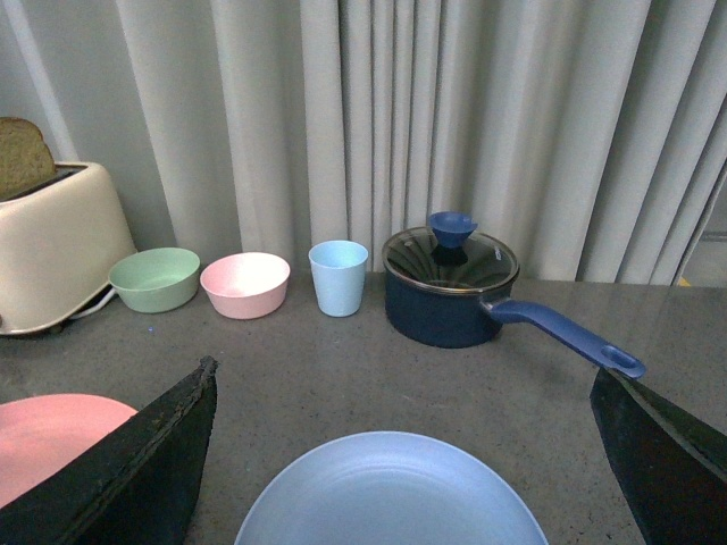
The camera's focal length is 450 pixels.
I'm the arm. In my wrist camera, how far is the pink plate located at (47, 430) above or below where I'm pointing?
down by 10.0 in
How far must the arm move sideways so the gripper is aligned with the pink plate located at (47, 430)?
left by 11.7 in
Quick check: fingertips to the pink plate located at (47, 430), along the approach axis, how far?
8.1 in
